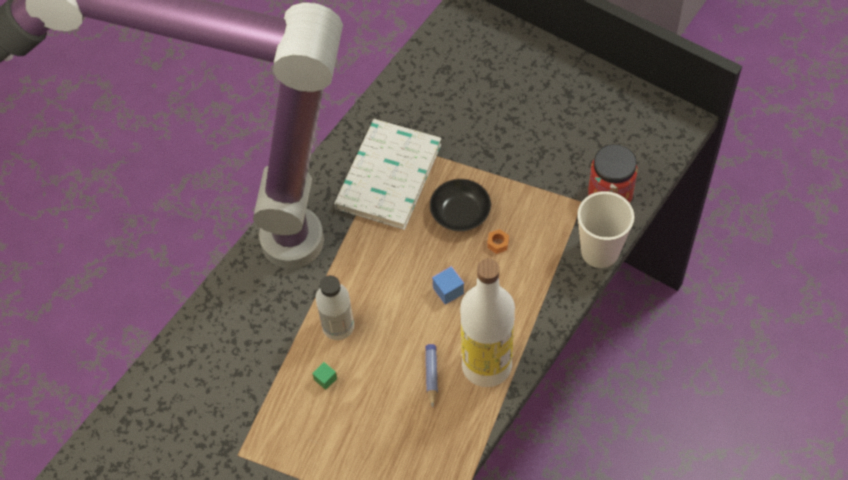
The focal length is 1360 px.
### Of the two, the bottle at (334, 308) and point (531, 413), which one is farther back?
point (531, 413)

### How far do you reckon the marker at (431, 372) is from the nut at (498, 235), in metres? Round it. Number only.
0.3

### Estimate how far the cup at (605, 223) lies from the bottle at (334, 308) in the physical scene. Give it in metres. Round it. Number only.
0.5

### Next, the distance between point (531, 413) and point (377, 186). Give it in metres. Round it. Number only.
0.7

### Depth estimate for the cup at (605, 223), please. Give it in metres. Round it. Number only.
2.1

